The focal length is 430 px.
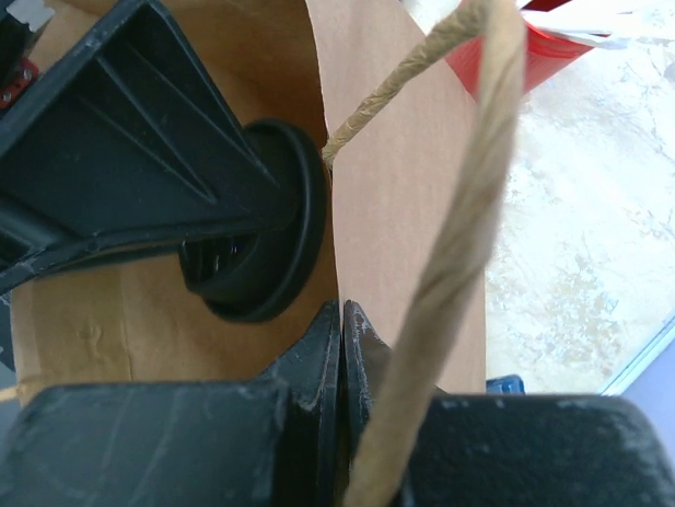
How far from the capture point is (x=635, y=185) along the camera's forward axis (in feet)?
1.46

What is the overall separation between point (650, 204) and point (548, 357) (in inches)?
7.72

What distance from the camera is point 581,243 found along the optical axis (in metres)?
0.45

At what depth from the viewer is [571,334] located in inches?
17.79

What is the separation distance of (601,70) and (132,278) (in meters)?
0.48

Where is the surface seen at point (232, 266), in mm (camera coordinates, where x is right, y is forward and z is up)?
(-43, 178, -5)

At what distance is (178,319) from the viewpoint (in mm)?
258

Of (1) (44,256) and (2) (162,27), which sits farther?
(2) (162,27)

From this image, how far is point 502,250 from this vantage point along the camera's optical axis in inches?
17.56

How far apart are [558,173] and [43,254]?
1.534ft

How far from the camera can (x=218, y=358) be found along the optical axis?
0.28 m

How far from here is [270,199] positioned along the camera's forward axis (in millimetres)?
154

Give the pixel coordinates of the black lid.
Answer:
(282, 235)

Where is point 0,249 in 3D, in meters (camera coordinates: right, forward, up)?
(-0.065, 0.084, 0.001)

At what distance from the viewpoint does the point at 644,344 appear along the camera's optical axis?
0.46m

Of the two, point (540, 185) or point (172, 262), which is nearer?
point (172, 262)

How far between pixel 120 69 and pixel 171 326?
0.578 feet

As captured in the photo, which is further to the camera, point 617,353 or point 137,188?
point 617,353
